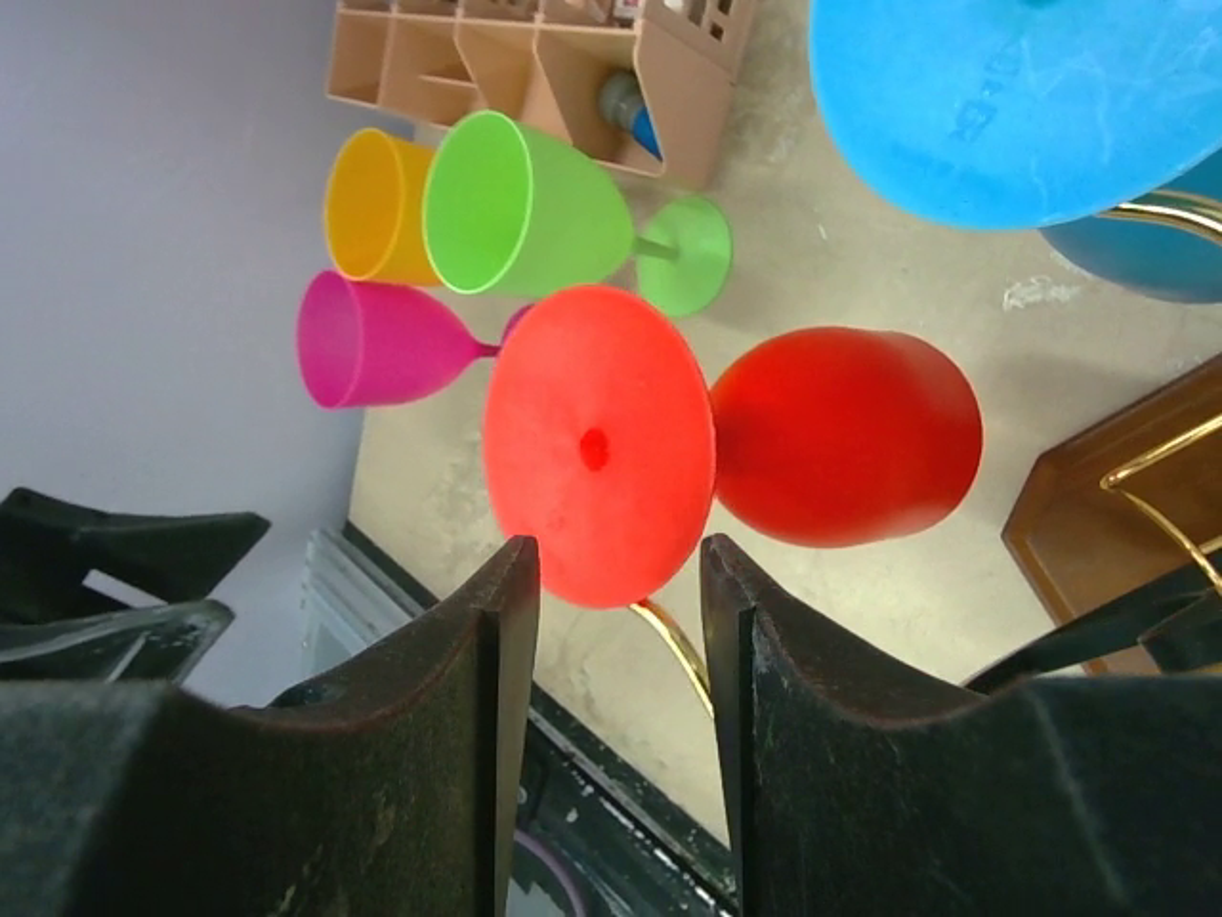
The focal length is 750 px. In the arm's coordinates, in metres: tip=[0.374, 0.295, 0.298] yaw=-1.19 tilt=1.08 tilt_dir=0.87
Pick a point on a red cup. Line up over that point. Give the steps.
Red cup: pixel (850, 430)
Where the gripper would land: (670, 541)
Gap right in the image ≈ 0.002 m
Gap up in the image ≈ 0.026 m
Image right, in the arm's axes = (cos(yaw), sin(yaw)) = (cos(-1.19), sin(-1.19)) = (0.372, -0.928)
Image up, in the arm's axes = (-sin(yaw), cos(yaw)) = (0.928, 0.372)
Move = gap right × image right + gap up × image up = 0.002 × (0.372, -0.928) + 0.026 × (0.928, 0.372) = (0.025, 0.008) m
Target = tip + move = (0.374, 0.295) + (0.025, 0.008) = (0.399, 0.303) m
Length of the move = √(0.025² + 0.008²) = 0.026 m
Already lined up (within 0.02 m)? 0.026 ≥ 0.02, so no
